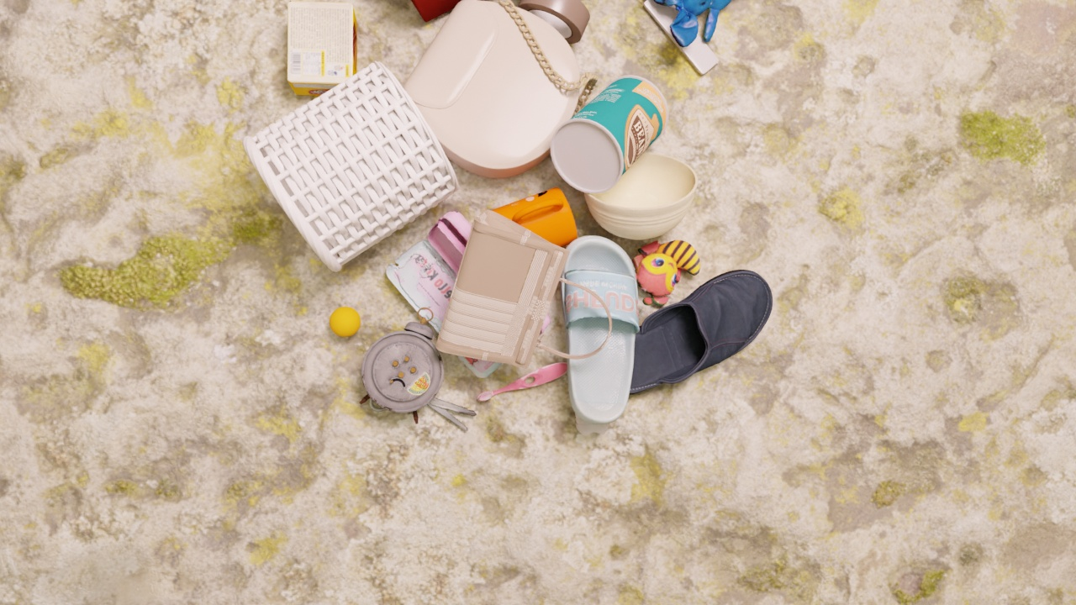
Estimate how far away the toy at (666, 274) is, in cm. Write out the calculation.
Endpoints: (657, 240), (657, 307)
Real span ≈ 9.3 cm
Span in the image = 307 − 240 = 67 px
Focal length ≈ 770 px
Depth = focal length × real span ÷ span in the image = 770 × 9.3 ÷ 67 = 106.9 cm
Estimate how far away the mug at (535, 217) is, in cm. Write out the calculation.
Endpoints: (494, 212), (559, 188)
Real span ≈ 9.0 cm
Span in the image = √((559 − 494)² + (212 − 188)²) = 69 px
Depth = focal length × real span ÷ span in the image = 770 × 9.0 ÷ 69 = 100.4 cm
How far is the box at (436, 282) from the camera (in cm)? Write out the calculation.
Endpoints: (398, 258), (498, 368)
Real span ≈ 19.6 cm
Span in the image = √((498 − 398)² + (368 − 258)²) = 149 px
Depth = focal length × real span ÷ span in the image = 770 × 19.6 ÷ 149 = 101.3 cm
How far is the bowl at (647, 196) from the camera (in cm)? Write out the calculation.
Endpoints: (602, 228), (691, 168)
Real span ≈ 14.2 cm
Span in the image = √((691 − 602)² + (228 − 168)²) = 107 px
Depth = focal length × real span ÷ span in the image = 770 × 14.2 ÷ 107 = 102.2 cm
